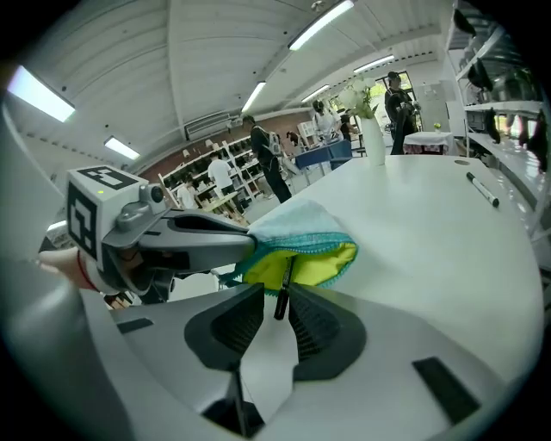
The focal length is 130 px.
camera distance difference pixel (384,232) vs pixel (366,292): 5.3 centimetres.
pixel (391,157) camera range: 42.4 centimetres.
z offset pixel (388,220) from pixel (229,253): 7.6 centimetres.
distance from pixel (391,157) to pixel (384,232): 50.6 centimetres.
